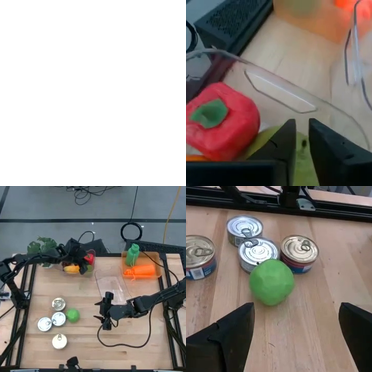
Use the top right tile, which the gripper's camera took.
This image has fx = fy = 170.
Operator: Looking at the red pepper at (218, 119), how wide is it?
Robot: around 65 millimeters
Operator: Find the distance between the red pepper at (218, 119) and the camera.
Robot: around 141 millimeters
